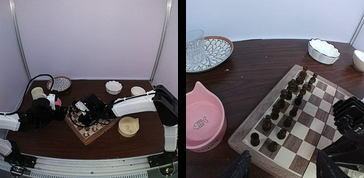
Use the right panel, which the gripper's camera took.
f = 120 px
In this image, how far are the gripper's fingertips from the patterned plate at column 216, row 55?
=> about 38.9 centimeters
